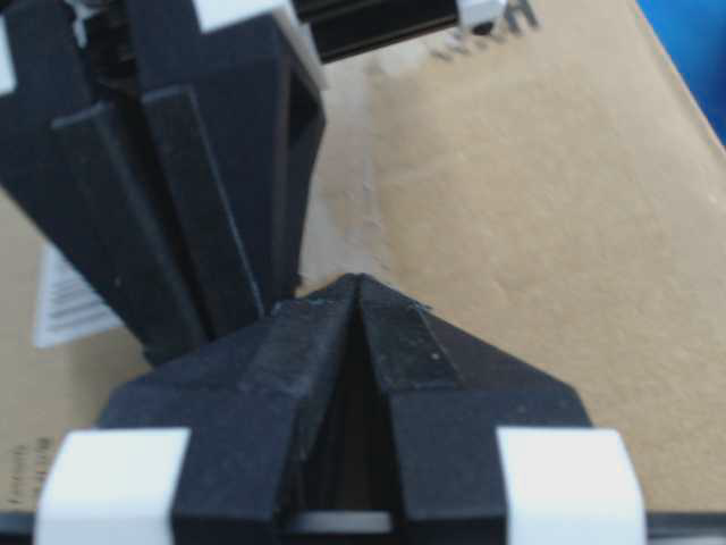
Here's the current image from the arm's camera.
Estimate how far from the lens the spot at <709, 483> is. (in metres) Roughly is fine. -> approximately 0.13 m
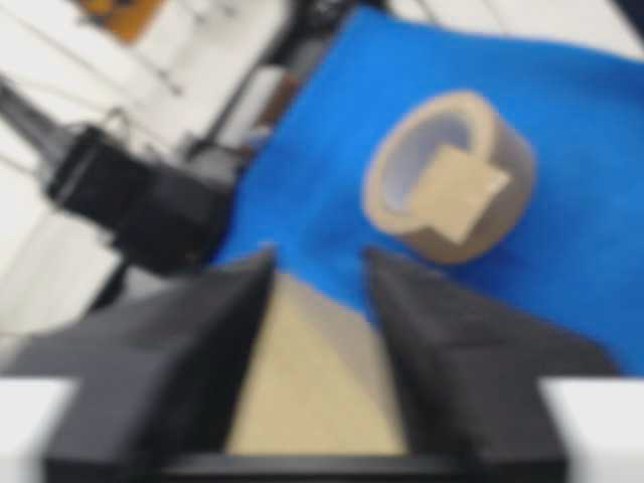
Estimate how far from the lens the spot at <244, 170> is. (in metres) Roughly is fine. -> approximately 0.71 m
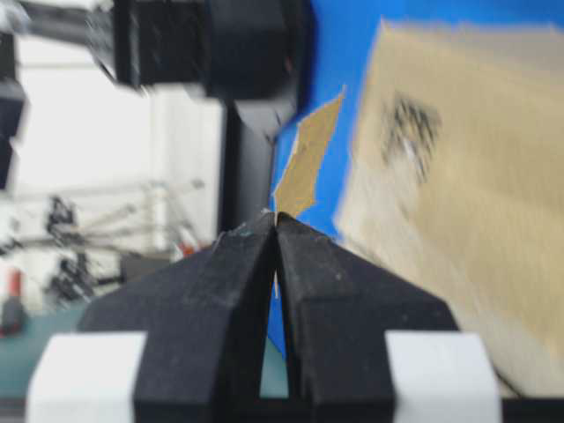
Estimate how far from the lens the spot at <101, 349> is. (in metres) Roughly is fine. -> approximately 0.07 m
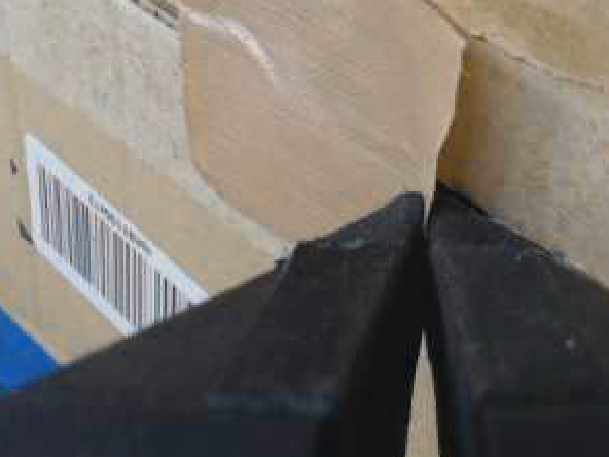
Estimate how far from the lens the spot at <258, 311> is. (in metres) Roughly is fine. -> approximately 0.10 m
